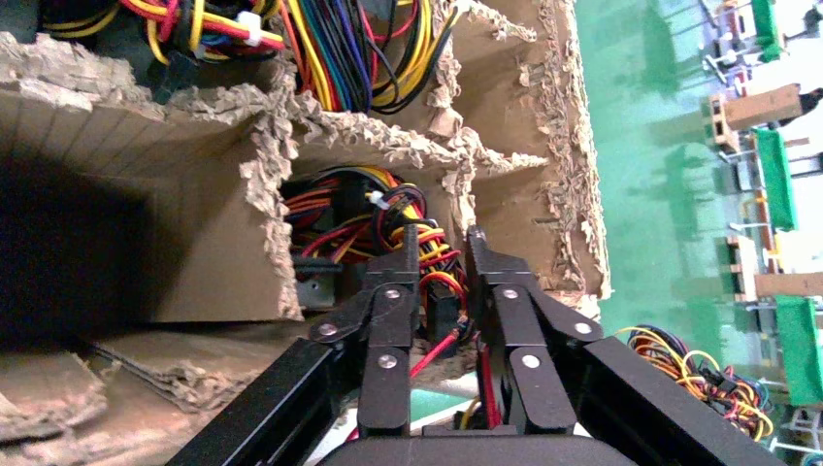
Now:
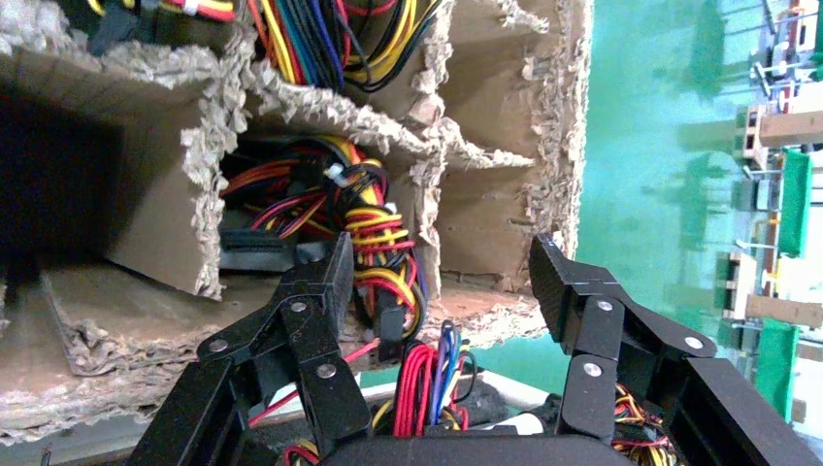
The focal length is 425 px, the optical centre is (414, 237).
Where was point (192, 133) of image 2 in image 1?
[250, 165]
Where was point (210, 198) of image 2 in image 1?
[276, 223]
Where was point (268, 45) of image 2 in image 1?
[305, 76]
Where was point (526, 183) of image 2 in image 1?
[544, 182]
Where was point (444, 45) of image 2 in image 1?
[453, 61]
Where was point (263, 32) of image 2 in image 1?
[301, 64]
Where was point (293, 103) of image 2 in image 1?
[335, 127]
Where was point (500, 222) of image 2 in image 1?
[525, 225]
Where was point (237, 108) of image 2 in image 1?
[287, 136]
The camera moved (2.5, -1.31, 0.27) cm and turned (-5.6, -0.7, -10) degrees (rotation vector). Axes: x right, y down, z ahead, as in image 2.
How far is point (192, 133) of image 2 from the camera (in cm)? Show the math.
In image 1: (250, 165)
Lens distortion: small
Corrected for the turn = (250, 165) rotated by (5.6, 0.7, 10) degrees = (271, 94)
Parallax in x = 271 − 192 = 79 px
Pixels from centre = 271 − 414 = -143 px
Depth = (focal length × move right − pixels from centre × move ahead) ÷ parallax = (425 × 2.5 − (-143) × 0.27) ÷ 79 = (1062.5 − (-38.61)) ÷ 79 = 1101.11 ÷ 79 = 13.9 cm
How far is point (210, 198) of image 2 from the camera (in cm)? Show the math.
In image 1: (276, 223)
Lens distortion: small
Corrected for the turn = (276, 223) rotated by (5.6, 0.7, 10) degrees = (288, 158)
Parallax in x = 288 − 210 = 78 px
Pixels from centre = 288 − 414 = -126 px
Depth = (focal length × move right − pixels from centre × move ahead) ÷ parallax = (425 × 2.5 − (-126) × 0.27) ÷ 78 = (1062.5 − (-34.02)) ÷ 78 = 1096.52 ÷ 78 = 14.1 cm
